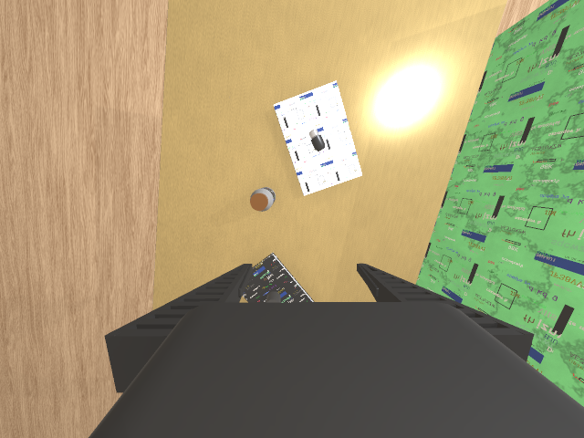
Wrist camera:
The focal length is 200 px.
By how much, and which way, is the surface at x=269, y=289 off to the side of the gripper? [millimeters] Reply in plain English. The lateral offset of the surface at x=269, y=289 from the gripper fingertips is 60mm to the left.
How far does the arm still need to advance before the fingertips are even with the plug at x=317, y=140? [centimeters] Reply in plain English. Measured along the approach axis, the fingertips are short of the plug at x=317, y=140 by 26.8cm.
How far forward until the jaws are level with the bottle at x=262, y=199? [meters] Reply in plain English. Measured along the approach axis, the fingertips are short of the bottle at x=262, y=199 by 0.208m.
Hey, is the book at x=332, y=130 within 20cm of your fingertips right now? No
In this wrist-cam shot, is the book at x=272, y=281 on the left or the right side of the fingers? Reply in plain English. Relative to the end effector, the book at x=272, y=281 falls on the left.
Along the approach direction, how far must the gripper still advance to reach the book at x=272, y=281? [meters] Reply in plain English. For the fingertips to be even with the book at x=272, y=281, the arm must advance 0.296m.
